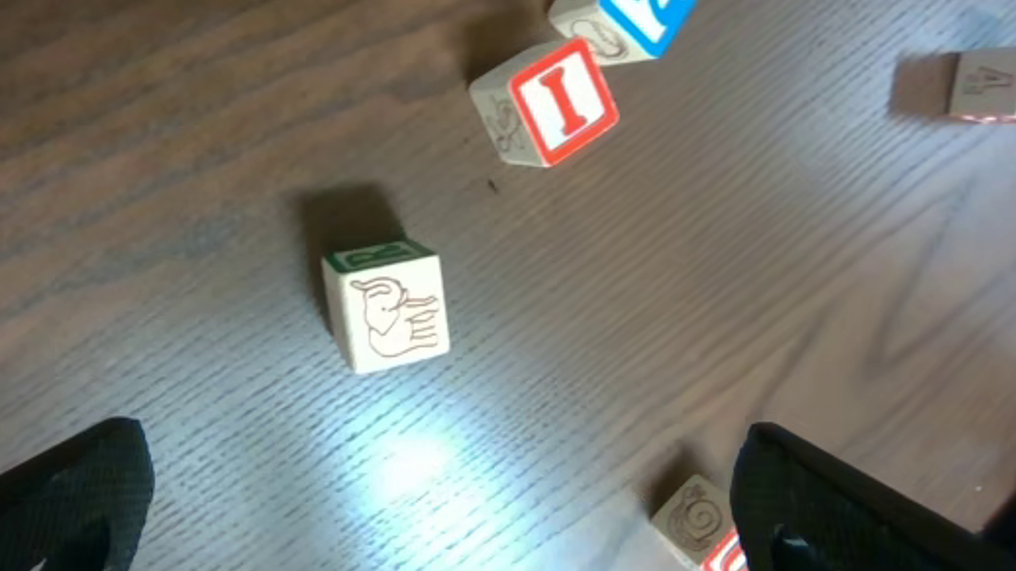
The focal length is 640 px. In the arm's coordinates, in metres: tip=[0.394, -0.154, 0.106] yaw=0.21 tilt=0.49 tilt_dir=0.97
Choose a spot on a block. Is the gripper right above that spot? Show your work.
Block: at (385, 287)
Where the gripper would land: (301, 292)
Gap right in the image ~ 0.019 m
Gap up in the image ~ 0.007 m
Image right, in the arm's axes = (cos(yaw), sin(yaw)) = (cos(0.21), sin(0.21)) = (0.978, 0.208)
Image up, in the arm's axes = (-sin(yaw), cos(yaw)) = (-0.208, 0.978)
Move = gap right * image right + gap up * image up = 0.019 * (0.978, 0.208) + 0.007 * (-0.208, 0.978) = (0.017, 0.011) m
New position = tip + move = (0.394, -0.154) + (0.017, 0.011) = (0.411, -0.143) m
Distance to move = sqrt(0.017**2 + 0.011**2) = 0.02025 m
Lined up (within 0.02 m)? 0.02025 >= 0.02, so no
